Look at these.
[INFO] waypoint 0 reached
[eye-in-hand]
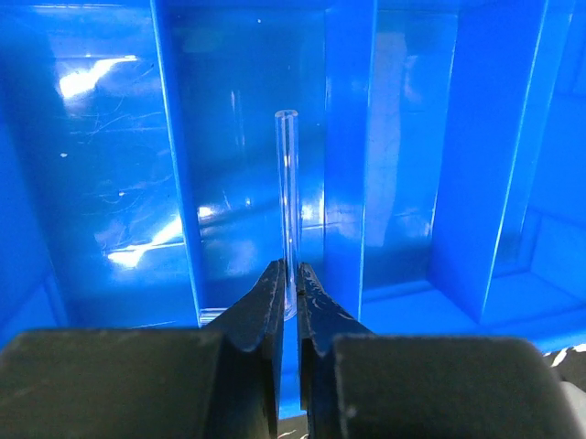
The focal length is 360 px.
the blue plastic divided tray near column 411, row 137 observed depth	0.225 m
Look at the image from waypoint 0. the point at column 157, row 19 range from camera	0.136 m
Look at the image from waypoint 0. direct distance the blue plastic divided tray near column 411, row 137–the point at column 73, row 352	0.225 m
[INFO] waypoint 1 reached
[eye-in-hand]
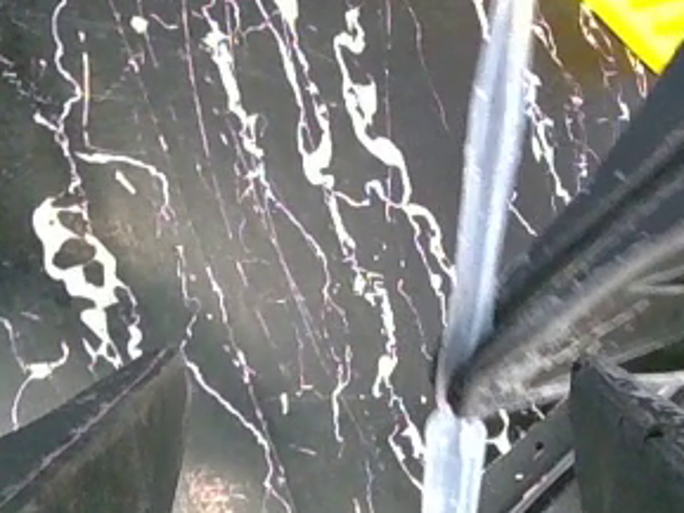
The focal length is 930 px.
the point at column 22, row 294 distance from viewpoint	0.322 m
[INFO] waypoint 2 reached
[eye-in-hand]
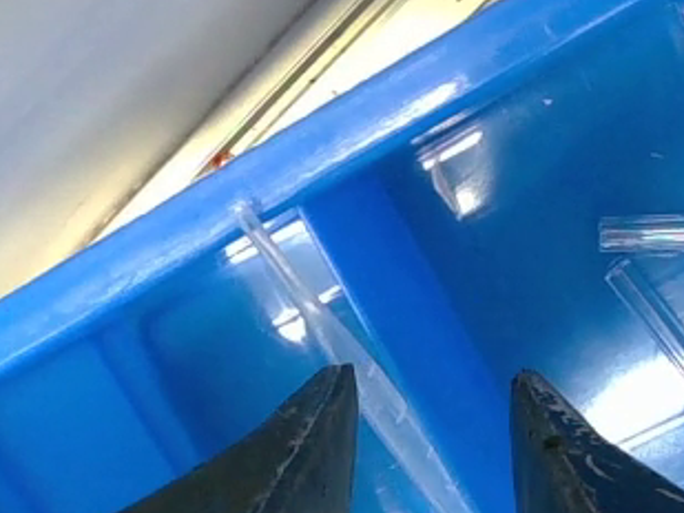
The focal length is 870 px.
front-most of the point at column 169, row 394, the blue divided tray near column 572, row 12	the blue divided tray near column 572, row 12
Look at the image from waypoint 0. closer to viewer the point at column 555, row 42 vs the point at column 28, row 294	the point at column 28, row 294
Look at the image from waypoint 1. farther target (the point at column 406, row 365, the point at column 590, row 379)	the point at column 406, row 365
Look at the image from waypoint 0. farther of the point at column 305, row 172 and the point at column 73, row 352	the point at column 305, row 172
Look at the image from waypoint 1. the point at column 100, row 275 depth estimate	0.343 m
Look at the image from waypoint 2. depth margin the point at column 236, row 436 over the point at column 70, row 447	0.033 m
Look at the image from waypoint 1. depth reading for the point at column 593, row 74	0.592 m
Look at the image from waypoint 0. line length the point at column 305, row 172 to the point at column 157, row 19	0.110 m
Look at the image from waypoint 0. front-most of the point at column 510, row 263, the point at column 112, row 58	the point at column 112, row 58
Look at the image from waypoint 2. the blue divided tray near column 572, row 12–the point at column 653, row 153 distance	0.086 m
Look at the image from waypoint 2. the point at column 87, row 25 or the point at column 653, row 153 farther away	the point at column 653, row 153
